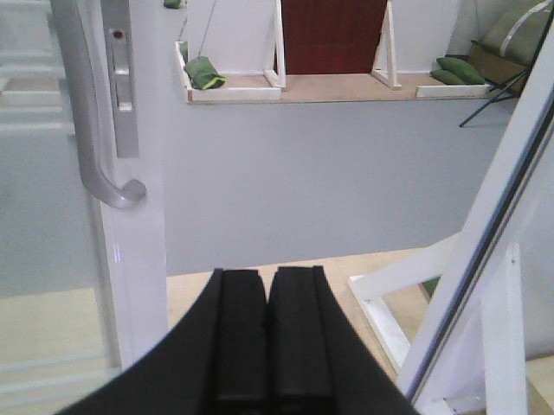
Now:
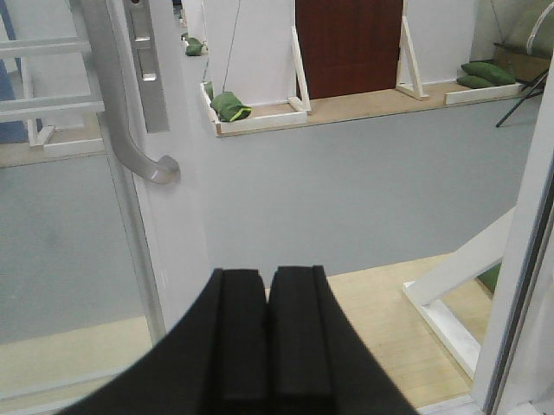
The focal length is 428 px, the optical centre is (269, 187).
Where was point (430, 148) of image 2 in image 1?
[395, 141]
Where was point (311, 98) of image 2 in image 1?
[287, 73]
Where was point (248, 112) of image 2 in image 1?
[222, 82]
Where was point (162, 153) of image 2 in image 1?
[130, 177]
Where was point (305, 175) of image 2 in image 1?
[272, 155]
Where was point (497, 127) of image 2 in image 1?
[460, 127]
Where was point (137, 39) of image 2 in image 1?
[116, 71]
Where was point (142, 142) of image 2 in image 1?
[111, 169]
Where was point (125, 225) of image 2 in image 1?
[88, 238]
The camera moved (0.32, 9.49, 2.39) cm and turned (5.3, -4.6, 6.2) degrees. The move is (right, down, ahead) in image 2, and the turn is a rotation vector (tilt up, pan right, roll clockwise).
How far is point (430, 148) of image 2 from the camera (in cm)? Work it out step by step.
Match in image 1: (395, 141)
Lens distortion: small
With the camera's turn undone = (395, 141) rotated by (-5.3, 4.6, -6.2) degrees = (428, 165)
Disparity in y = 165 - 148 = 17 px
Pixels from centre = 165 - 187 = -22 px
Depth = (focal length × move down - pixels from centre × move ahead) / disparity = (428 × 9.49 - (-22) × 2.39) / 17 = (4061.72 - (-52.58)) / 17 = 4114.3 / 17 = 242.0 cm
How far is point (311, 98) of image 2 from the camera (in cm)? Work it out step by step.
Match in image 1: (287, 73)
Lens distortion: small
With the camera's turn undone = (287, 73) rotated by (-5.3, 4.6, -6.2) degrees = (311, 111)
Disparity in y = 111 - 98 = 13 px
Pixels from centre = 111 - 187 = -76 px
Depth = (focal length × move down - pixels from centre × move ahead) / disparity = (428 × 9.49 - (-76) × 2.39) / 13 = (4061.72 - (-181.64)) / 13 = 4243.36 / 13 = 326.4 cm
